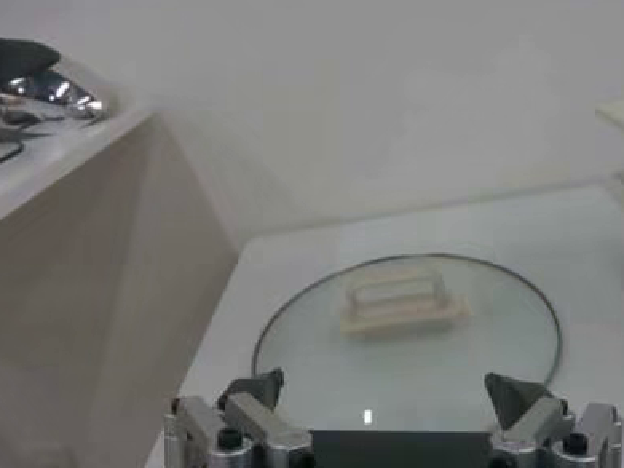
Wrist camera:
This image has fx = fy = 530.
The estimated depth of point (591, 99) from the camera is 620 mm.
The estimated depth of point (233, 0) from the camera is 630 mm.
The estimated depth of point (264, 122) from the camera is 687 mm.
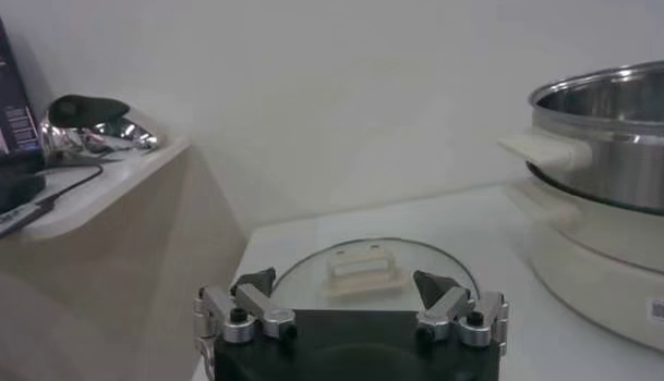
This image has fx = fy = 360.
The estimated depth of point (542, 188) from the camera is 369 mm.
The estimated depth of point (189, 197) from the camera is 715 mm.
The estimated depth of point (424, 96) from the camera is 635 mm.
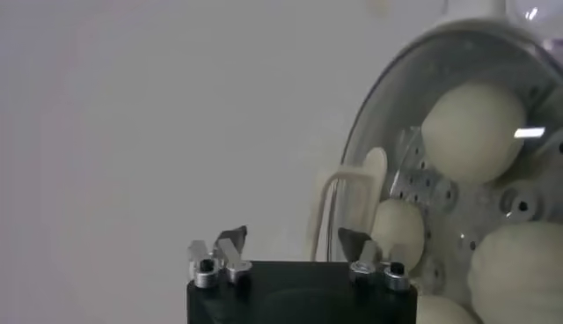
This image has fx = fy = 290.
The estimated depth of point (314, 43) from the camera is 504 mm.
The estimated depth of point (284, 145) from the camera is 516 mm.
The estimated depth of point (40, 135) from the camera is 457 mm.
